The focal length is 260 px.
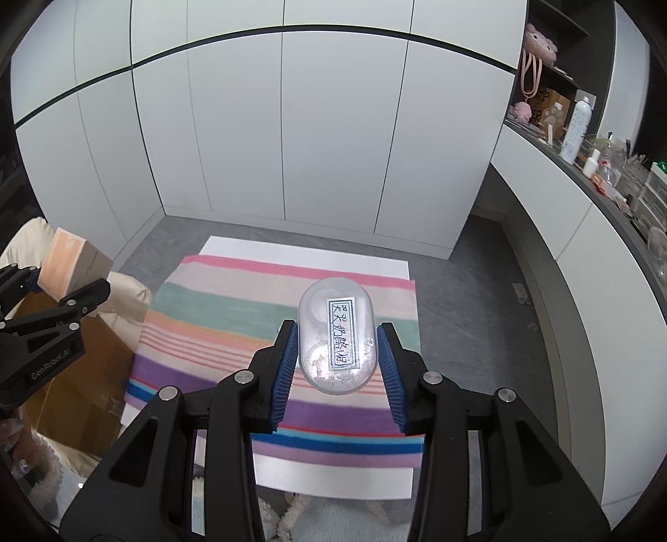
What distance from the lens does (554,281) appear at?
101.2cm

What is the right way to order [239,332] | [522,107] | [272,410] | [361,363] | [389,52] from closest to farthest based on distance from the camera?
[272,410] → [361,363] → [239,332] → [389,52] → [522,107]

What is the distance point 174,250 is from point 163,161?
536mm

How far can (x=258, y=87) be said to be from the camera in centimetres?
86.1

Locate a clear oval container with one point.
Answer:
[337,338]

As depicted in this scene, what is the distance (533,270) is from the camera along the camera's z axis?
4.001ft

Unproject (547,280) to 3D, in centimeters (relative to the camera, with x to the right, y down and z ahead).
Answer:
(119.5, 9.4, 107.2)

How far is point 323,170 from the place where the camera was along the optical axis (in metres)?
1.114

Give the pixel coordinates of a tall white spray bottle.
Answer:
[577,129]

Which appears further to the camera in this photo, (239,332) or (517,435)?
(239,332)

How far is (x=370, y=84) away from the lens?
0.802 meters

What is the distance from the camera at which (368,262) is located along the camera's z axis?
647 mm

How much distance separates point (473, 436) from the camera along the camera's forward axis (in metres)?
0.705

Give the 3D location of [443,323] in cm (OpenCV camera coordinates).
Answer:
(48.8, 27.0, 106.3)

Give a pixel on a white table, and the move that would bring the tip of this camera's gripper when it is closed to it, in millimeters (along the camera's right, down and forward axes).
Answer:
(333, 479), offset (-3, 310, 177)

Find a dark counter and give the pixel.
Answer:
[575,171]

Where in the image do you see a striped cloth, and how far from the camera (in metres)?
[234, 316], 0.509 metres

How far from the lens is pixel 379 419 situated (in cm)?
38.5

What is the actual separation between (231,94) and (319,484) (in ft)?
4.319

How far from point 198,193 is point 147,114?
60.3 cm

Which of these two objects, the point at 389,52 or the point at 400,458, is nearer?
the point at 400,458

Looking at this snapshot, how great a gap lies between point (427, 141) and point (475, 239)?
86.0cm
